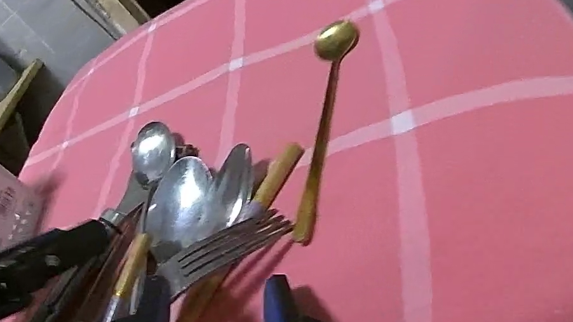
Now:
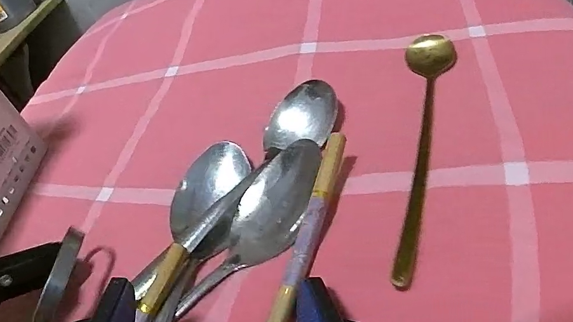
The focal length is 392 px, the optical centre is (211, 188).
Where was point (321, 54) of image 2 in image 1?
[247, 66]
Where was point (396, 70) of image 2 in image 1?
[308, 62]
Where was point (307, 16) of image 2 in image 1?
[234, 34]
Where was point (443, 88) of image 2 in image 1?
[346, 66]
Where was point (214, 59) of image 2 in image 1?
[164, 93]
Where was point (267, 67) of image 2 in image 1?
[205, 89]
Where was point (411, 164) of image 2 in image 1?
[313, 140]
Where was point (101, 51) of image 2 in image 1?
[77, 107]
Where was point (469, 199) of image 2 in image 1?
[362, 156]
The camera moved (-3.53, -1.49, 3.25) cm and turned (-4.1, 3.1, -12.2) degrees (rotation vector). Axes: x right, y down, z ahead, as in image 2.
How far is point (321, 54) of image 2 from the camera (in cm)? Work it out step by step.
Same point in image 1: (247, 66)
Lens distortion: too large to triangulate
Depth ≈ 21.2 cm
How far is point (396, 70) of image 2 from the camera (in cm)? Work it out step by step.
Same point in image 1: (308, 62)
Lens distortion: too large to triangulate
Depth ≈ 18.0 cm
